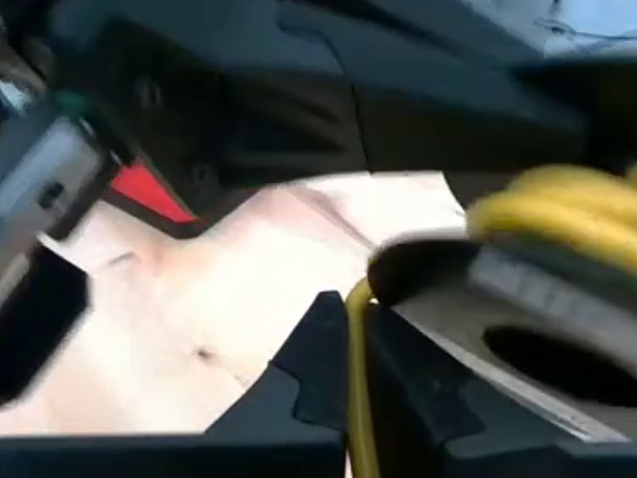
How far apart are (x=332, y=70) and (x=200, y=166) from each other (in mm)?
40

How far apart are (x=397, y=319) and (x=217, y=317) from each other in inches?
9.18

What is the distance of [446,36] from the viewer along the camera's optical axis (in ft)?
0.289

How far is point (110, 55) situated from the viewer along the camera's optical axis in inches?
3.41

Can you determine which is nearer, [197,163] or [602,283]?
[602,283]

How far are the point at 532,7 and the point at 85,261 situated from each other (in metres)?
3.531

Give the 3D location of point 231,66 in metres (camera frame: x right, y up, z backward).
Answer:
(-0.014, 0.028, -0.089)

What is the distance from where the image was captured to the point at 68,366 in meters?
0.280

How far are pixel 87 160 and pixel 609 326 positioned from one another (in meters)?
0.093

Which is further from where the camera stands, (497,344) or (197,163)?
(197,163)

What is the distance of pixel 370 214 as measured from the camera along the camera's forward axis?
1.312 ft

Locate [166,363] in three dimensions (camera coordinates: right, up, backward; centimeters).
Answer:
(-8.0, -6.5, -28.7)

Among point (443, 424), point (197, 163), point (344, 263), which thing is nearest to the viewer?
point (443, 424)

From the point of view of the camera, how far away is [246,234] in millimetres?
371

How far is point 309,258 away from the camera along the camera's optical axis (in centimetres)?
35.8

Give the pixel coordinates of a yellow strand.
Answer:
[354,341]

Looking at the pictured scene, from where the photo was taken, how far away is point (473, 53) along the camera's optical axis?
87 mm

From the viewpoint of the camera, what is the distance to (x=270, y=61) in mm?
88
